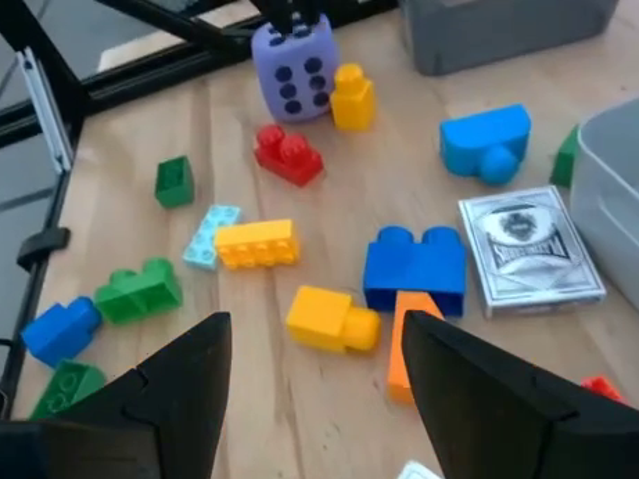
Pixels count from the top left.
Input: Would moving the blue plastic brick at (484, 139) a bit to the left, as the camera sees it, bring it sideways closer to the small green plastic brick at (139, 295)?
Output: yes
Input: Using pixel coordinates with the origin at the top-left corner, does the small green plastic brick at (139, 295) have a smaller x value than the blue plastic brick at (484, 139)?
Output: yes
